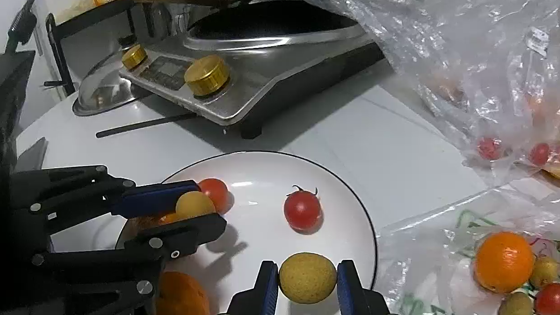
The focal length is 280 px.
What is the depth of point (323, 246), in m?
0.192
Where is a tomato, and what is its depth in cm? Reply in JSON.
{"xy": [301, 208], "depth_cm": 18.9}
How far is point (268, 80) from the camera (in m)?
0.221
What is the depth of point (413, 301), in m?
0.166
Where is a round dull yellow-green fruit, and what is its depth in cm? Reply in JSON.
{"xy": [306, 275], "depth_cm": 11.3}
